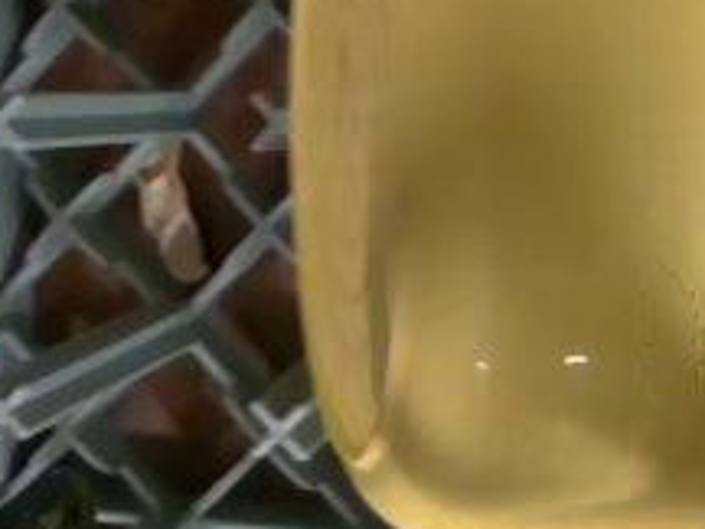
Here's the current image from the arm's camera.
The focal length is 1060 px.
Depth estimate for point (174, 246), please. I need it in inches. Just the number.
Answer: 11.1
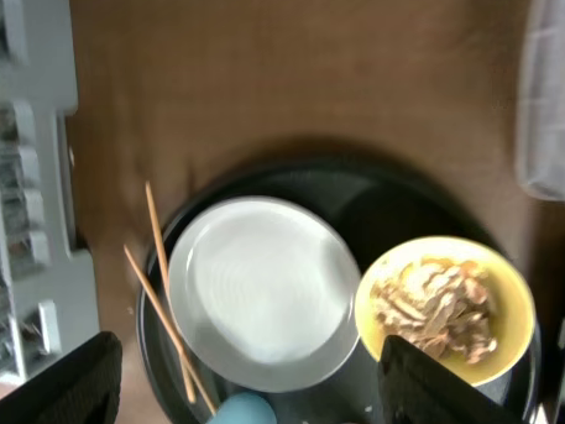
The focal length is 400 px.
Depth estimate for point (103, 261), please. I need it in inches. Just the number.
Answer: 17.1
